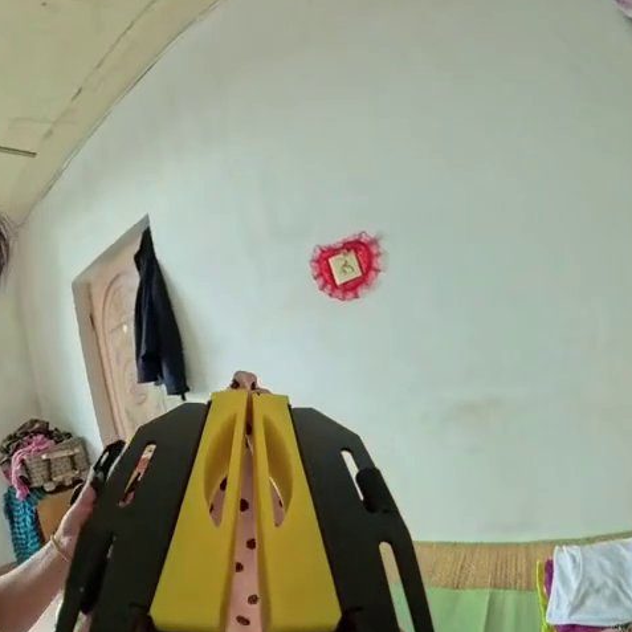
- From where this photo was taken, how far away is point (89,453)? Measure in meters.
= 2.80
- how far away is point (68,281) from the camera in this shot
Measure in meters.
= 2.80
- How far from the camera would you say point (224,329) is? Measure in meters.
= 1.94
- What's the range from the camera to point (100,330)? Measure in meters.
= 2.74
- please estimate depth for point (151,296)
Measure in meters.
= 2.08
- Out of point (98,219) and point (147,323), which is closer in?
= point (147,323)
